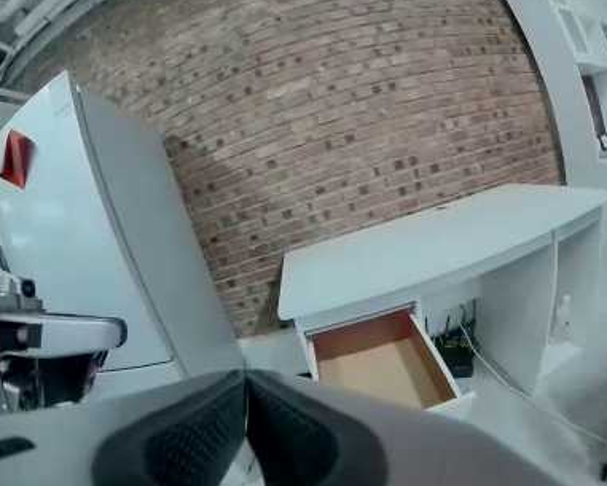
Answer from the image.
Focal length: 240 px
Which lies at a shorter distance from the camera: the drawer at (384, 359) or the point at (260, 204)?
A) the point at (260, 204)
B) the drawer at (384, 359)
B

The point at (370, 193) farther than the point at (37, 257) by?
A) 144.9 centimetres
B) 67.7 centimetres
B

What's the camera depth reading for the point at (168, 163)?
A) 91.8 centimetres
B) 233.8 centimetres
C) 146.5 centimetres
A

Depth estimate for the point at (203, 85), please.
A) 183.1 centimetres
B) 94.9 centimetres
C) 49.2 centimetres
B

